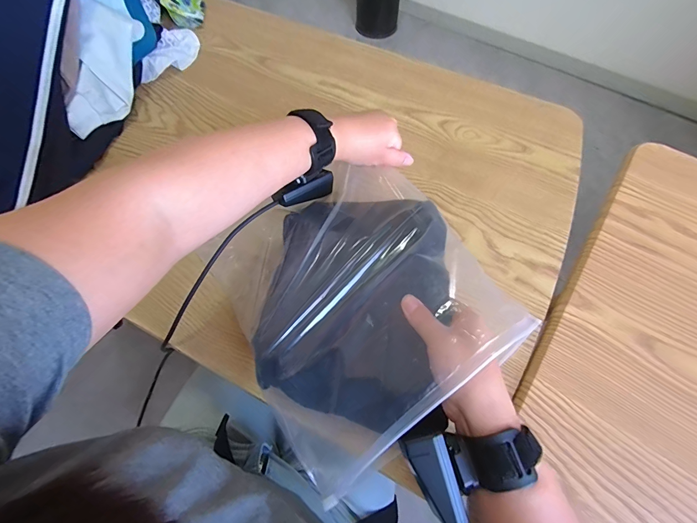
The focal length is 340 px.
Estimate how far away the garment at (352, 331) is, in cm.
32.2
